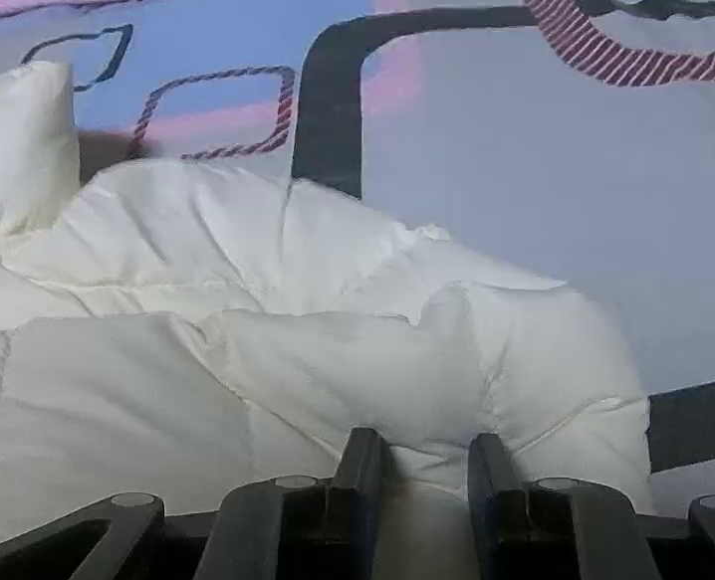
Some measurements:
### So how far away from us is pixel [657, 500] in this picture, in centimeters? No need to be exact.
16 cm.

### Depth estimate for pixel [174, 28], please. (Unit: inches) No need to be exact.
14 in.

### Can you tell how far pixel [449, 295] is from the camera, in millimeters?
144 mm.

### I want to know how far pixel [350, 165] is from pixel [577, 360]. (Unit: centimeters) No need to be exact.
14 cm.

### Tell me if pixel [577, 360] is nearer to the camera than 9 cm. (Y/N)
N.

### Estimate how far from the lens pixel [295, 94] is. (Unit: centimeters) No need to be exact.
30 cm.

